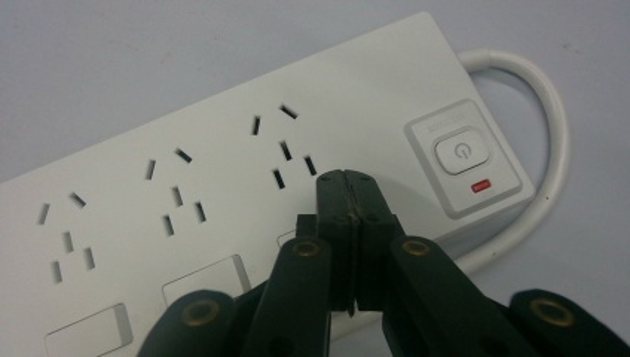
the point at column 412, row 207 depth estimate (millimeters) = 114
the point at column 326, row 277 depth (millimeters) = 61
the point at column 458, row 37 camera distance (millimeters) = 154
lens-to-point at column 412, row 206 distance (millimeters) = 114
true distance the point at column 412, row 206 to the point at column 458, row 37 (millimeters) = 94
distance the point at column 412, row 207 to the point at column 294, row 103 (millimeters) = 59
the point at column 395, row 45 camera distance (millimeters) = 129
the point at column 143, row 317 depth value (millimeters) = 112
